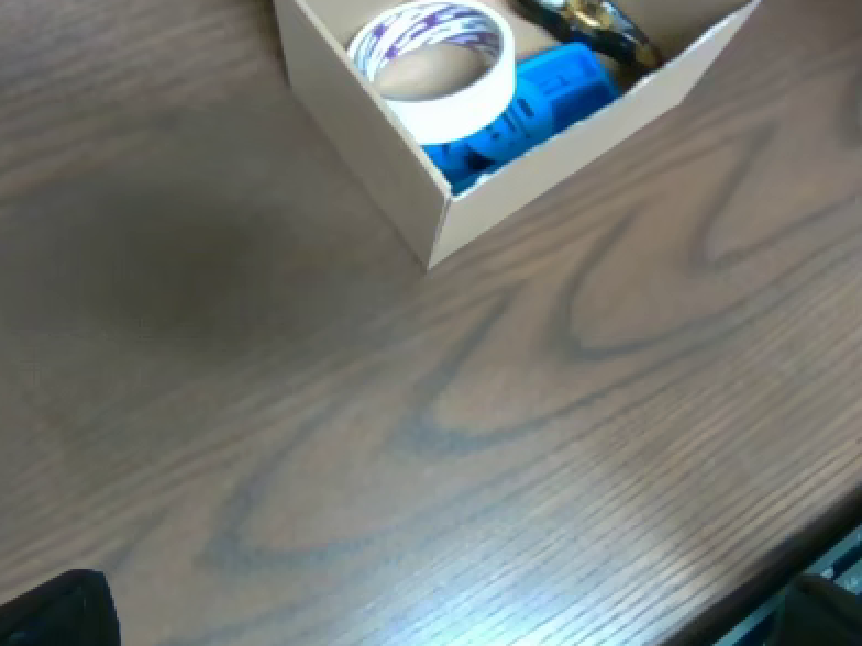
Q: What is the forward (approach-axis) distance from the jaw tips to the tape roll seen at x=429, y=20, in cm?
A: 37.9 centimetres
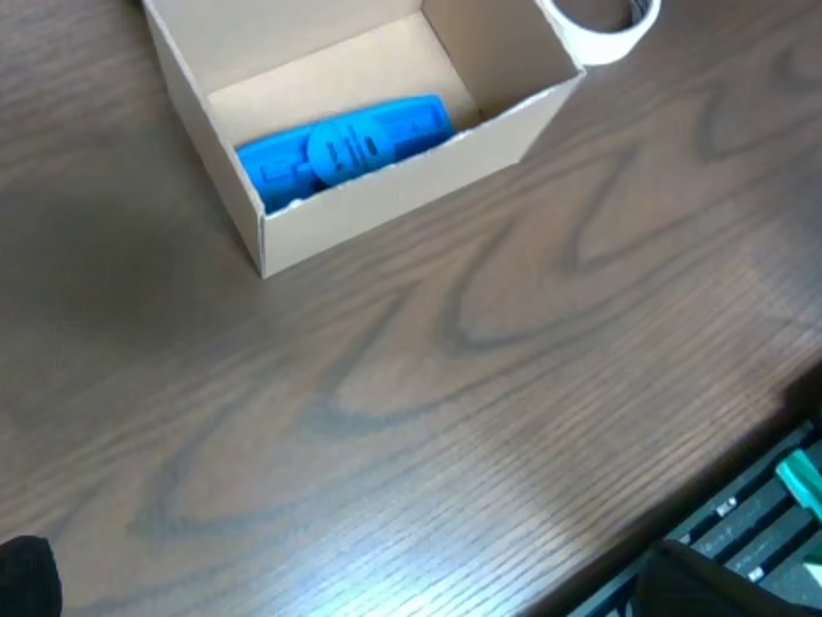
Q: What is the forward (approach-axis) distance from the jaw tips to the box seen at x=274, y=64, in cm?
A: 38.7 centimetres
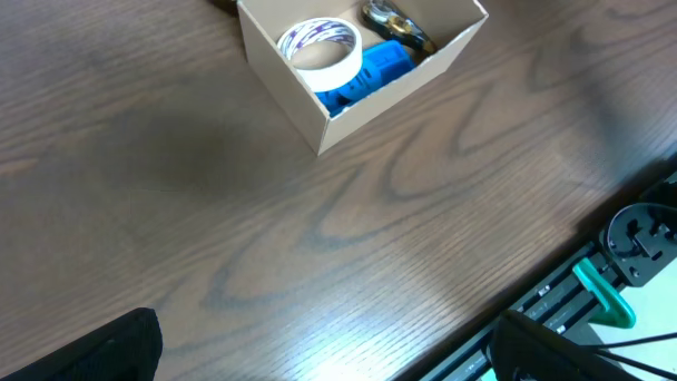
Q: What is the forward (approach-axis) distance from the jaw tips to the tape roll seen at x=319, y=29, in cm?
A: 37.9 centimetres
